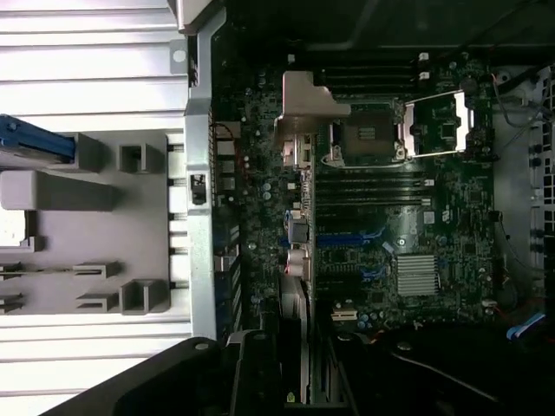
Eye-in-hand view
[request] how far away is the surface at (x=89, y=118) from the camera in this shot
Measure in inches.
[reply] 15.5 in
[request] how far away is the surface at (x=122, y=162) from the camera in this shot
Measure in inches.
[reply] 13.9 in
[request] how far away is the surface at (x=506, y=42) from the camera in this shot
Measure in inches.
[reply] 14.4 in
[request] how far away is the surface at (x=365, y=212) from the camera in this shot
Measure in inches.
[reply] 14.9 in
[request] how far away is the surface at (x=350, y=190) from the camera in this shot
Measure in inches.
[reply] 14.8 in
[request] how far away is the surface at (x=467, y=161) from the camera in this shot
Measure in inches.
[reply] 14.9 in
